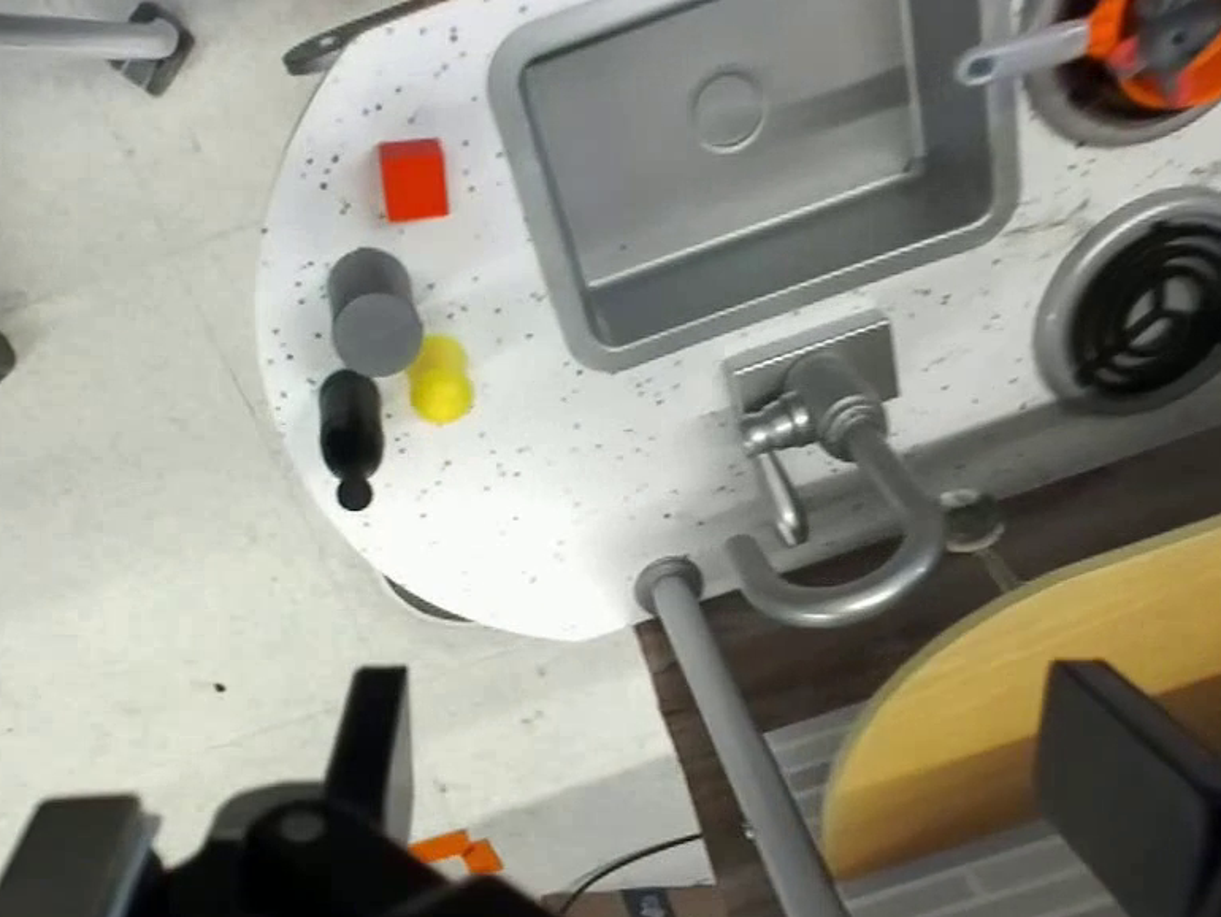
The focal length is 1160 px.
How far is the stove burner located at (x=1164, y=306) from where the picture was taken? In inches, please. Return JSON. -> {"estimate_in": 25.6}
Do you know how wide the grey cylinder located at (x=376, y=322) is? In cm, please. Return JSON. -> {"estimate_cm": 3.8}
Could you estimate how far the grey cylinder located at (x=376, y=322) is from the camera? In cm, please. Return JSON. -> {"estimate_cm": 53.2}
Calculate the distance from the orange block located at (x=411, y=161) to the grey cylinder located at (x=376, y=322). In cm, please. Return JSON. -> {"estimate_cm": 8.0}
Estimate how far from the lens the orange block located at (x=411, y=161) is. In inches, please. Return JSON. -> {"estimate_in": 21.4}
